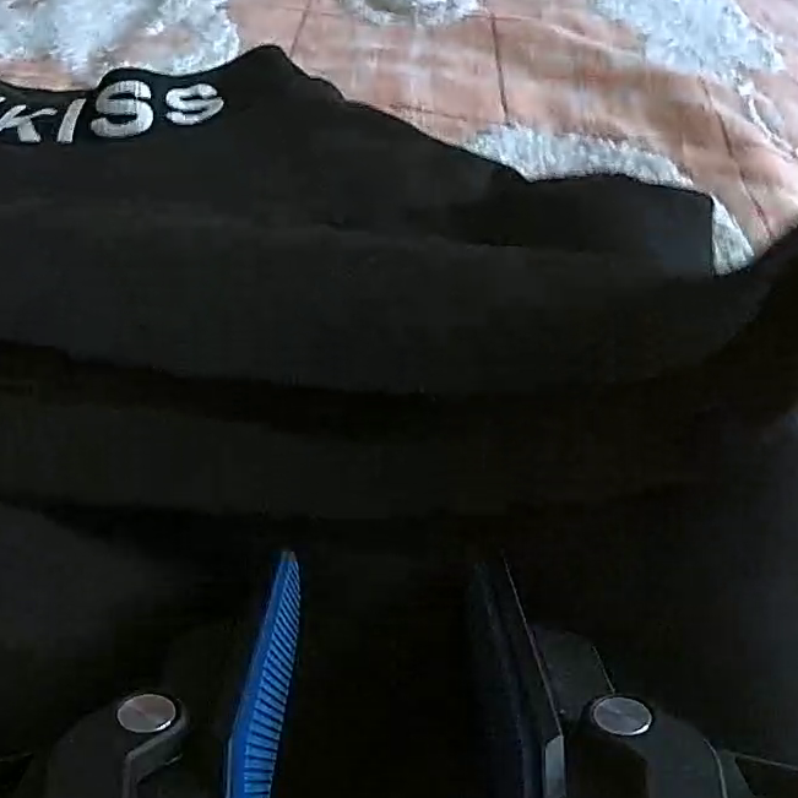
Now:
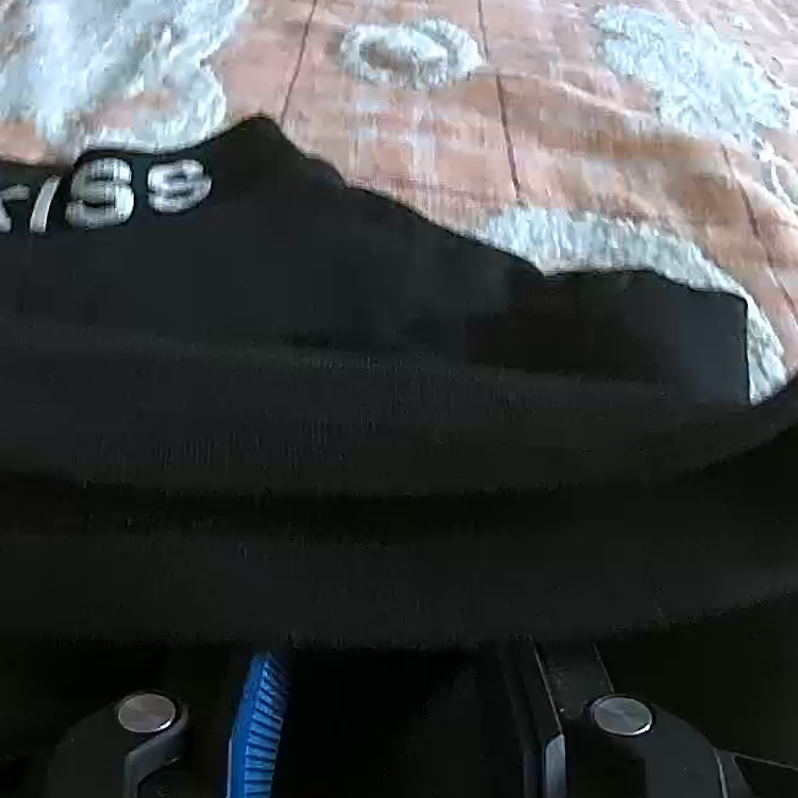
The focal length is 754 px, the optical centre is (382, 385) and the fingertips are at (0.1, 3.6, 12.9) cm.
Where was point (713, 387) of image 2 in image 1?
[677, 264]
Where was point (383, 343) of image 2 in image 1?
[372, 229]
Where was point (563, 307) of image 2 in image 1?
[541, 199]
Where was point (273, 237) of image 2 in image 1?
[278, 145]
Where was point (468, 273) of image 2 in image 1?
[456, 177]
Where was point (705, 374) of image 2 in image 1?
[670, 257]
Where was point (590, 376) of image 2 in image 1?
[562, 252]
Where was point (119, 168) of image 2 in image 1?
[140, 88]
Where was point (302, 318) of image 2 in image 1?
[302, 211]
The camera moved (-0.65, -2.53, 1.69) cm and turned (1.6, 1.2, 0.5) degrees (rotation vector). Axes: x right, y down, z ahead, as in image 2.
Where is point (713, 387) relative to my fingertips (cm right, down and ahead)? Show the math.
In image 1: (677, 264)
Lens distortion: too large to triangulate
Estimated depth ≈ 15.7 cm
Right of the camera ≈ 7.4 cm
Down from the camera ≈ 0.0 cm
From the fingertips = (right, down, depth) − fingertips = (7.4, 0.0, 15.7) − (0.1, 3.6, 12.9) = (7.3, -3.6, 2.8) cm
Between the fingers? no
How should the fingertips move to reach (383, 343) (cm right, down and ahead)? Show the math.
In image 1: (372, 229)
Lens distortion: small
Without the rotation = (372, 229) rotated by (-1.6, -1.2, -0.5) degrees = (355, 251)
Parallax in y = 251 − 343 = -92 px
Pixels from centre = 251 − 385 = -134 px
Depth = (focal length × move down − pixels from centre × move ahead) ÷ parallax = (754 × (-2.53) − (-134) × 1.69) ÷ (-92) = (-1907.62 − (-226.46)) ÷ (-92) = -1681.16 ÷ (-92) = 18.3 cm
Right of the camera = (x − centre x) × depth ÷ focal length = (383 − 382) × 18.3 ÷ 754 = 0.0 cm
Down from the camera = (y − centre y) × depth ÷ focal length = (343 − 385) × 18.3 ÷ 754 = -1.0 cm
From the fingertips = (right, down, depth) − fingertips = (0.0, -1.0, 18.3) − (0.1, 3.6, 12.9) = (-0.1, -4.6, 5.4) cm
Between the fingers? no
